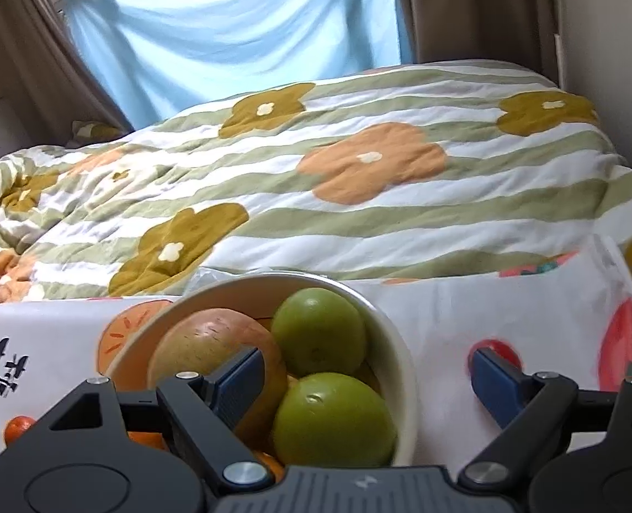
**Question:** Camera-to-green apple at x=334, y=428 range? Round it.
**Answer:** Approx. 0.16 metres.

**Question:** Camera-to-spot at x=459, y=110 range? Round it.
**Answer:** Approx. 0.83 metres.

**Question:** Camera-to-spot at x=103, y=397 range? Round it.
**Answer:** Approx. 0.08 metres.

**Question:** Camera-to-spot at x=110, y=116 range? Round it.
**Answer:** Approx. 1.56 metres.

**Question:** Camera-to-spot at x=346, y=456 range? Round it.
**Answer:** Approx. 0.16 metres.

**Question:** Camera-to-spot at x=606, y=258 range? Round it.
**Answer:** Approx. 0.21 metres.

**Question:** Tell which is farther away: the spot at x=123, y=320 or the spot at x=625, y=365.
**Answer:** The spot at x=123, y=320.

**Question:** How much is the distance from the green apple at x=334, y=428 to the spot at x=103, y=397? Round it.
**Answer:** Approx. 0.11 metres.

